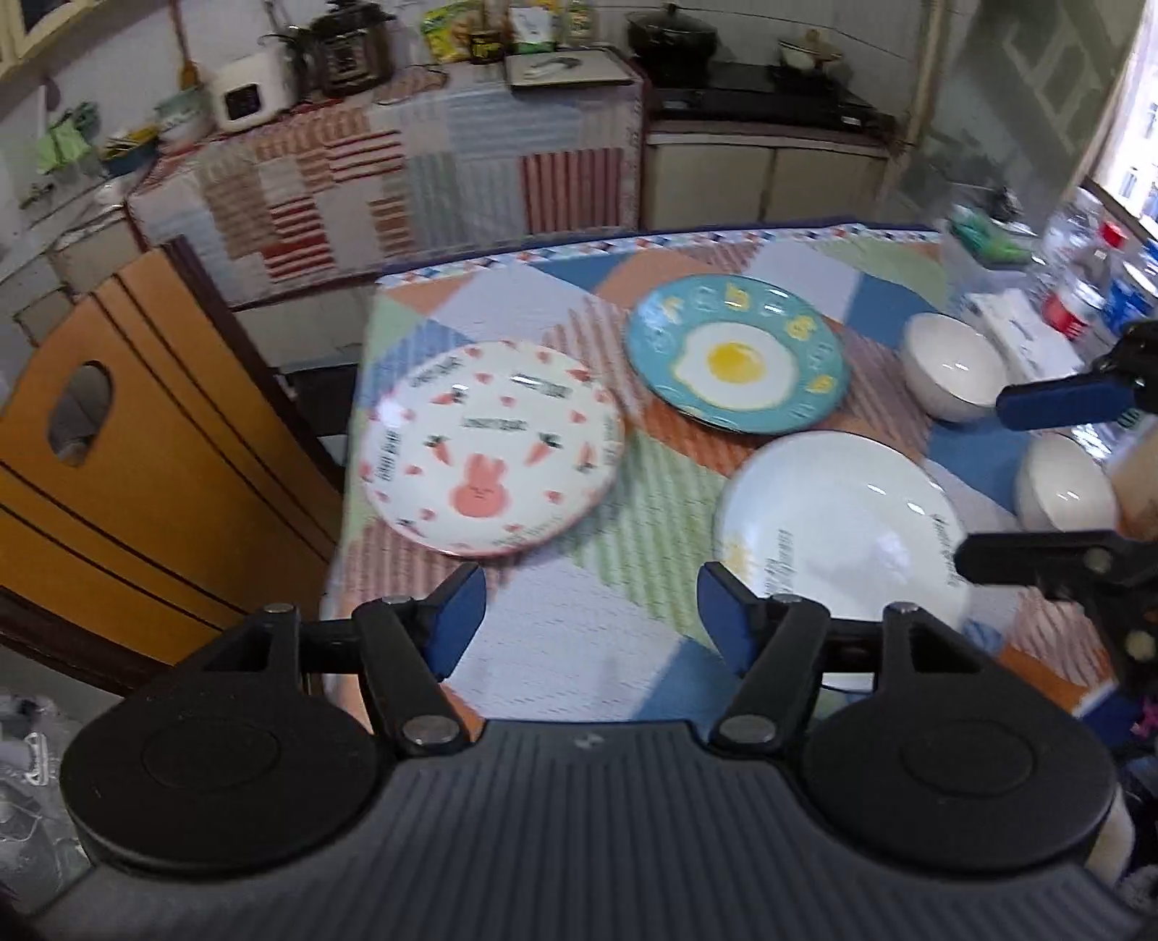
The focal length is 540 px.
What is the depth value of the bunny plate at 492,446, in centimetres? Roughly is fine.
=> I'd estimate 42 centimetres.
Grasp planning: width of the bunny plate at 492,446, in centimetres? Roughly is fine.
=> The bunny plate at 492,446: about 20 centimetres.
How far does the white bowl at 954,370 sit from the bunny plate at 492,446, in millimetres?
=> Estimated: 440 millimetres.
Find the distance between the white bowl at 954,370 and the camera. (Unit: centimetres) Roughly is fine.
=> Looks like 44 centimetres.
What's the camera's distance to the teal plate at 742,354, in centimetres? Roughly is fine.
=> About 47 centimetres.
